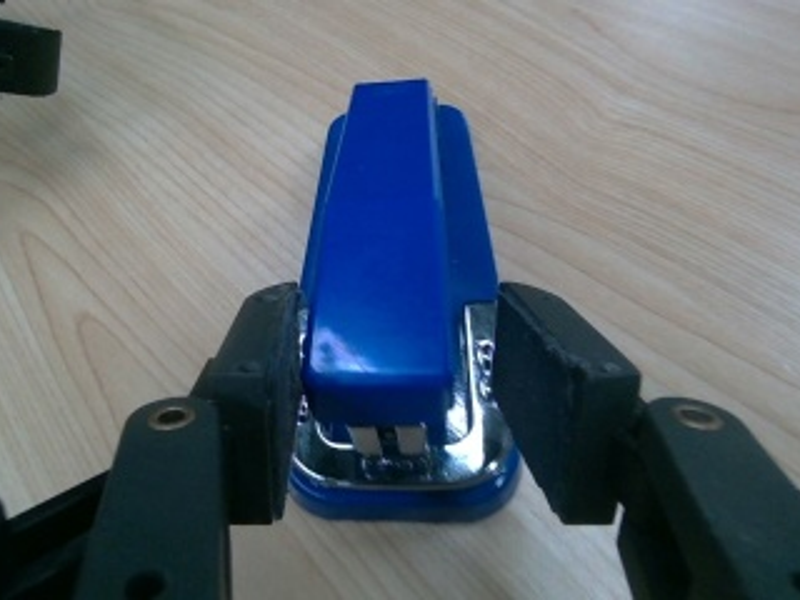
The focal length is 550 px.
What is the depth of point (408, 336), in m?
0.091
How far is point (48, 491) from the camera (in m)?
0.143
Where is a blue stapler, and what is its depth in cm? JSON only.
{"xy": [406, 456], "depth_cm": 12.2}
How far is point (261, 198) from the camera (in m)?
0.190
